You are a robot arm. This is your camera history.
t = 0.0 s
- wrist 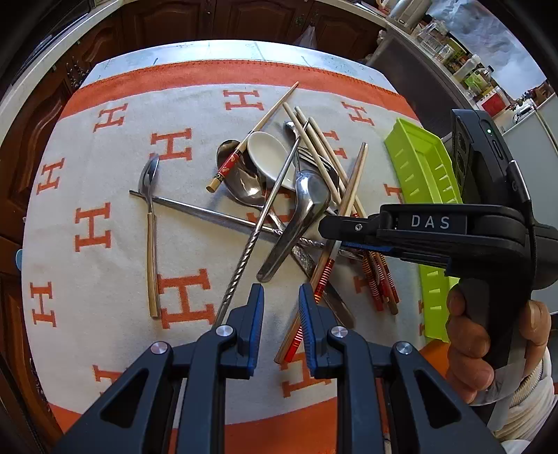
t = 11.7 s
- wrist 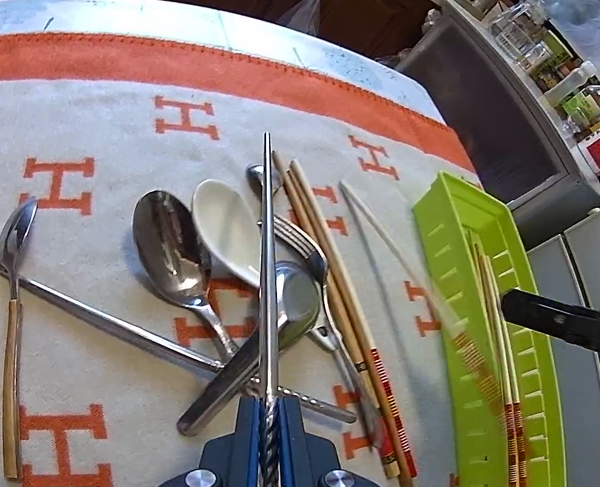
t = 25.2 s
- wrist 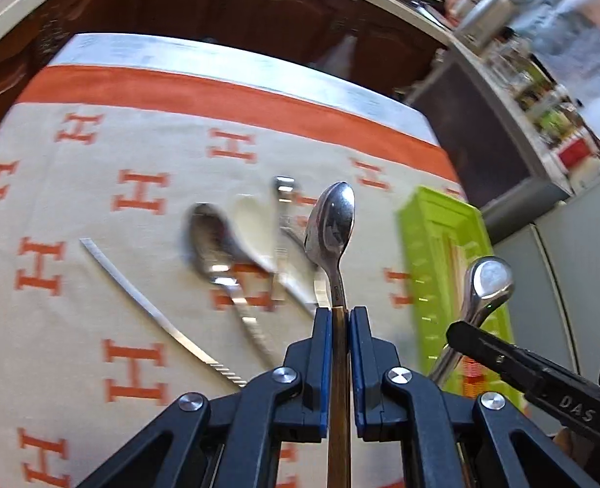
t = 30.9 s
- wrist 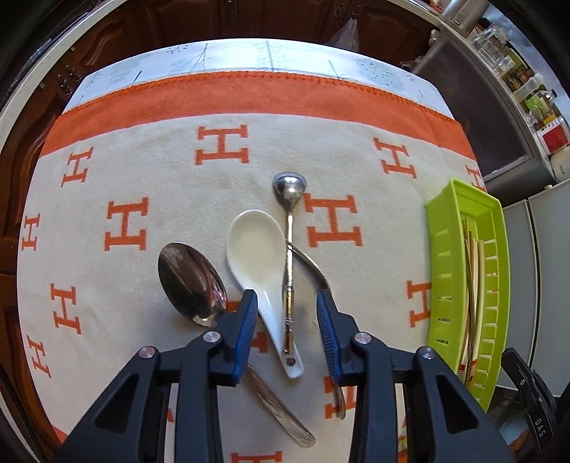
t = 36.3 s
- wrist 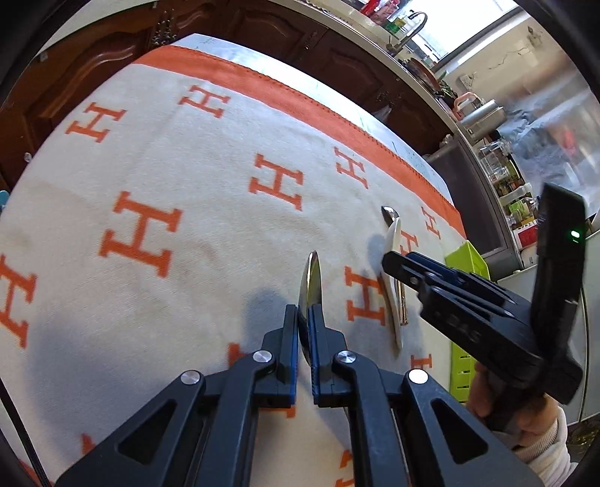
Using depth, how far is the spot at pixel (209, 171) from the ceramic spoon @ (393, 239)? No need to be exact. I get 18 cm.
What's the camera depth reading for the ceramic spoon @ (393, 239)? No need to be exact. It's 22 cm away.
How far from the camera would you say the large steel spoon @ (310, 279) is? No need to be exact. Looks like 12 cm.
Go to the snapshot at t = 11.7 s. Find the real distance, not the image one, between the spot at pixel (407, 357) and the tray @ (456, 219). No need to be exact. The distance is about 12 cm.
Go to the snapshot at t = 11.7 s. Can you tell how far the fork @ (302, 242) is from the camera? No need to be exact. The fork @ (302, 242) sits about 25 cm away.
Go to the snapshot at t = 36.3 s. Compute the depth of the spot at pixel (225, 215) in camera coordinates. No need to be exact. Its depth is about 15 cm.
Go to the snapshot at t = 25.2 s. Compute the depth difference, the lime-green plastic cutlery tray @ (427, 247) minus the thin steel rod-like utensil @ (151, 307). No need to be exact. Just about 9 cm.
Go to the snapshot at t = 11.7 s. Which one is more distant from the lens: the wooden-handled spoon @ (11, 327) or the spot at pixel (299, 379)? The spot at pixel (299, 379) sits farther back.
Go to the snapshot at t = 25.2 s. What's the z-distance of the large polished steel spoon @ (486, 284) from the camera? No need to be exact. The camera is 17 cm from the large polished steel spoon @ (486, 284).
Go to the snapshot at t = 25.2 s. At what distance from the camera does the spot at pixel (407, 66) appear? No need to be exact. Approximately 92 cm.
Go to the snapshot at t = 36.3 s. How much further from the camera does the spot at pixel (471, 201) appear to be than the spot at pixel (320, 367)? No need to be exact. Close to 64 cm.
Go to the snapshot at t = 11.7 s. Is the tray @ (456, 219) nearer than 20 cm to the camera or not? no
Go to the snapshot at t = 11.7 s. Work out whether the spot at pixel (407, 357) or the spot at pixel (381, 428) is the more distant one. the spot at pixel (407, 357)
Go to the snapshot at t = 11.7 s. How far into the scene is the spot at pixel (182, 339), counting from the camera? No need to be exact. The depth is 18 cm.
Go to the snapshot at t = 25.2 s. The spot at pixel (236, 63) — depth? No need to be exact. Estimated at 38 cm.
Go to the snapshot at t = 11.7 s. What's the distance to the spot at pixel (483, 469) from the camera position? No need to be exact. Close to 20 cm.
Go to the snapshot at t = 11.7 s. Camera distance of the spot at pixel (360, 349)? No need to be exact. The depth is 23 cm.
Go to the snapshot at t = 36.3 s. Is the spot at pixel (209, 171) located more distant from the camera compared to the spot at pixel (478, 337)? yes
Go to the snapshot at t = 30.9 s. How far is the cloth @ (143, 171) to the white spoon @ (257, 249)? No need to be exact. That's roughly 13 cm.
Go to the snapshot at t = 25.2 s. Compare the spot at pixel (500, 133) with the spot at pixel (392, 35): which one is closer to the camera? It's the spot at pixel (500, 133).
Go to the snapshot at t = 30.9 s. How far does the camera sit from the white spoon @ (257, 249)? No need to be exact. About 16 cm from the camera.
